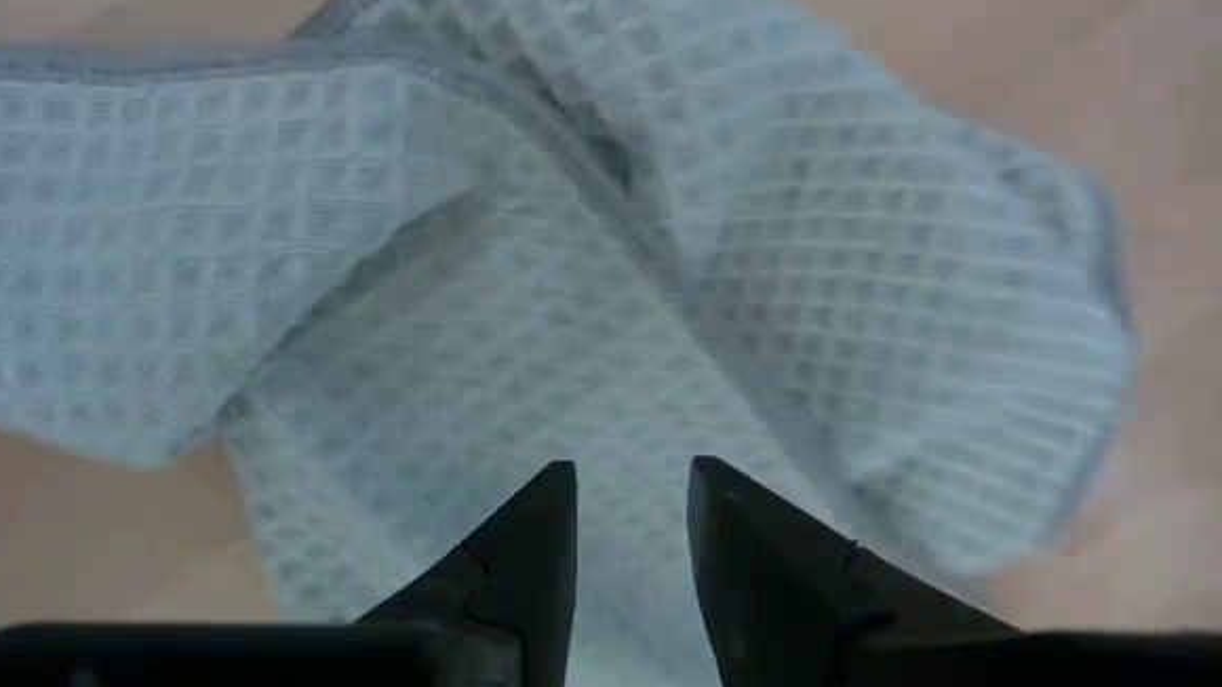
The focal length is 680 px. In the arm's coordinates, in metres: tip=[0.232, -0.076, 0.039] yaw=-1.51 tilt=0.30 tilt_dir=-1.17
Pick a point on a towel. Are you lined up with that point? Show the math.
Towel: pixel (506, 300)
Where the gripper would land: (559, 425)
Offset right in the picture ≈ -0.010 m
Offset up in the picture ≈ 0.026 m
Picture right, in the arm's axes = (cos(yaw), sin(yaw)) = (cos(-1.51), sin(-1.51)) = (0.061, -0.998)
Picture up, in the arm's axes = (-sin(yaw), cos(yaw)) = (0.998, 0.061)
Move = offset right × picture right + offset up × picture up = -0.010 × (0.061, -0.998) + 0.026 × (0.998, 0.061) = (0.025, 0.012) m
Target = tip + move = (0.232, -0.076) + (0.025, 0.012) = (0.257, -0.064) m
Distance to move = √(0.025² + 0.012²) = 0.028 m
Lined up (within 0.02 m)? 0.028 ≥ 0.02, so no
